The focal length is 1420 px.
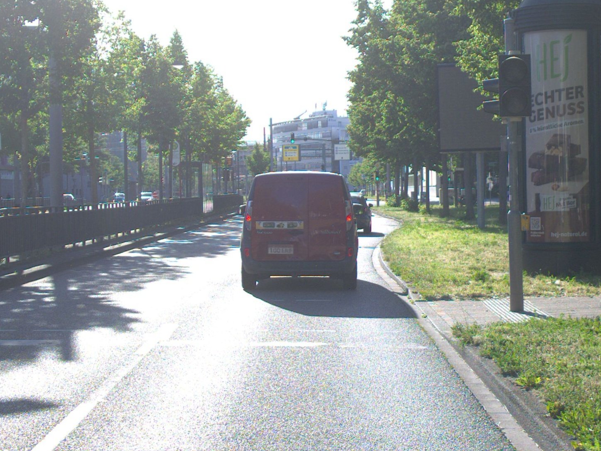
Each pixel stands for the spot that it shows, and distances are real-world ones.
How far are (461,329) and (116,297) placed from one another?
674cm

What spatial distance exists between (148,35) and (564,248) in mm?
19997

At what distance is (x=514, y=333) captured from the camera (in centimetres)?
1452

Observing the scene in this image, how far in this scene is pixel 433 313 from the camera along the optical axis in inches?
726

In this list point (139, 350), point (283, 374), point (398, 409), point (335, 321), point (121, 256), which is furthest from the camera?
point (121, 256)

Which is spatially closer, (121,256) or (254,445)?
(254,445)

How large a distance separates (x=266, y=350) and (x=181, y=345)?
98 centimetres

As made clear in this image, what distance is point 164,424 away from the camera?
9709mm

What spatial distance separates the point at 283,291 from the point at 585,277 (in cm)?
470

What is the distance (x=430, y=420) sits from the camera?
9.96m

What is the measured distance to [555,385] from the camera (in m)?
10.5

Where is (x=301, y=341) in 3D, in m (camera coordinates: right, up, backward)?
(0.01, -1.21, -15.02)

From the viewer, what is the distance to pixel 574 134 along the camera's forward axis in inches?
898

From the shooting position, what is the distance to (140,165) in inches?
1721

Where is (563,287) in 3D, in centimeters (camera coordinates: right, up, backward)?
(390, -90, -2104)

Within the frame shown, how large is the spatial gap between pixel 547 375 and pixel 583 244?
1221cm

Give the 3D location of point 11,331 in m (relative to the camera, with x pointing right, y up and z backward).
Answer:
(-3.27, -1.19, -16.16)

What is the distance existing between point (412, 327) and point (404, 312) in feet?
6.42

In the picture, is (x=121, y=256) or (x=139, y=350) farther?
(x=121, y=256)

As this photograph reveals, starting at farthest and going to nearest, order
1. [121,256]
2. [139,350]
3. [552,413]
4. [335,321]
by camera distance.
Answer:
[121,256]
[335,321]
[139,350]
[552,413]

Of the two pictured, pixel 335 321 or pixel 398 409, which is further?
pixel 335 321

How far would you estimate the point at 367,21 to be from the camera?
193 ft

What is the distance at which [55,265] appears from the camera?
27279 mm
